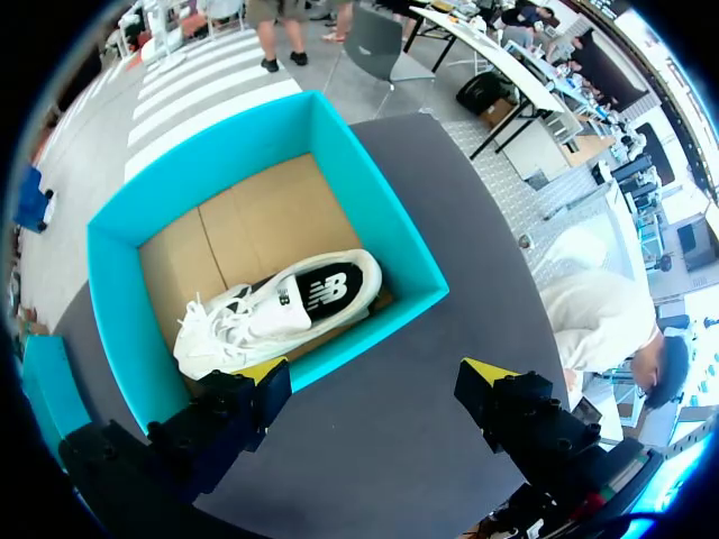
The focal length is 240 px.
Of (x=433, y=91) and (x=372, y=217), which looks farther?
(x=433, y=91)

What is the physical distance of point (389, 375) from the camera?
0.33 metres

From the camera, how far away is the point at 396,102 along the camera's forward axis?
1.44 meters

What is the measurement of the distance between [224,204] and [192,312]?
0.598 feet

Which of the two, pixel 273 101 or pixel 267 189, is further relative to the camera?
pixel 267 189

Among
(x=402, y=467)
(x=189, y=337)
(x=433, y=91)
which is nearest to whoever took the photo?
(x=189, y=337)

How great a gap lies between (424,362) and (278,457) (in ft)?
0.93

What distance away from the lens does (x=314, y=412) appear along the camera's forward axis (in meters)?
0.29

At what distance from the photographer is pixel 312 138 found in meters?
0.31

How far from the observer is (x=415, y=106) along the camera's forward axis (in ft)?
4.87

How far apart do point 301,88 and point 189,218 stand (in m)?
1.64

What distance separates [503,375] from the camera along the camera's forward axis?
83 mm

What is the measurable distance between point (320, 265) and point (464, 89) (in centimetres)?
231.3

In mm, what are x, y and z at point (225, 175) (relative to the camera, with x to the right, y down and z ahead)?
(-224, -150, 278)

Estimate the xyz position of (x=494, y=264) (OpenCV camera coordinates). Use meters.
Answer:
(0.233, -0.023, 0.420)

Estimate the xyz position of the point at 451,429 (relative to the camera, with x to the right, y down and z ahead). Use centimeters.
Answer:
(13.4, 27.2, 34.0)

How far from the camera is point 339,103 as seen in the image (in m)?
1.31

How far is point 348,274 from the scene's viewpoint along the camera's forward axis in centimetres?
28.5

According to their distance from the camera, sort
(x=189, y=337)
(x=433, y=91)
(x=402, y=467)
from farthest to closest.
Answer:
(x=433, y=91) > (x=402, y=467) > (x=189, y=337)

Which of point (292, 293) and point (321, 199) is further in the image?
point (321, 199)

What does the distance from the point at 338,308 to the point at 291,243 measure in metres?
0.12

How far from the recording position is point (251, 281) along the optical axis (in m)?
0.30

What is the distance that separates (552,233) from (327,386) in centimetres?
217.2
